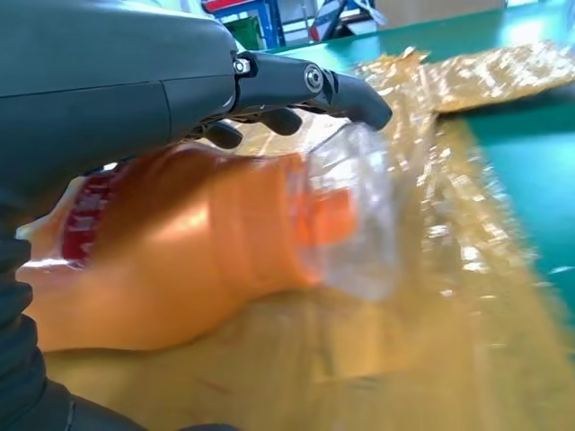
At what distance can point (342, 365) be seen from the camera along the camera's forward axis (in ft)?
0.45

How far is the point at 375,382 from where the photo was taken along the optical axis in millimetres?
131

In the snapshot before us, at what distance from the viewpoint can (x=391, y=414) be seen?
0.397 ft

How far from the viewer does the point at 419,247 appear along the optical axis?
17.7 centimetres

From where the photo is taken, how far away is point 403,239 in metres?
0.18

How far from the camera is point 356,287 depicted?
162 millimetres

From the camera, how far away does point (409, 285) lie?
0.16 metres

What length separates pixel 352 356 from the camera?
140 mm

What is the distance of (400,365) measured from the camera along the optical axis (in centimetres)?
13.4

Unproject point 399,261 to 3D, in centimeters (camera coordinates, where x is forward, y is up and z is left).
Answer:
(17.2, -2.1, -5.0)
